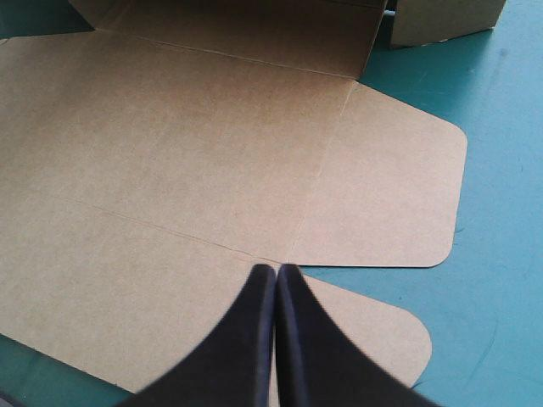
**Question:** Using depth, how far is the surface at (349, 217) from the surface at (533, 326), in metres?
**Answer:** About 0.124 metres apart.

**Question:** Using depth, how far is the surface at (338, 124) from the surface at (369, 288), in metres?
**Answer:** About 0.135 metres apart.

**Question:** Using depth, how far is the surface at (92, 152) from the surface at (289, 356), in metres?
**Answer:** About 0.305 metres apart.

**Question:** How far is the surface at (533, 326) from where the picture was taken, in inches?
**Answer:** It's 9.8 inches away.

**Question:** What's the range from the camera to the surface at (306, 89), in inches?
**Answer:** Depth: 14.2 inches.

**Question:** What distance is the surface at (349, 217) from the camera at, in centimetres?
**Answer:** Approximately 29.2 centimetres.

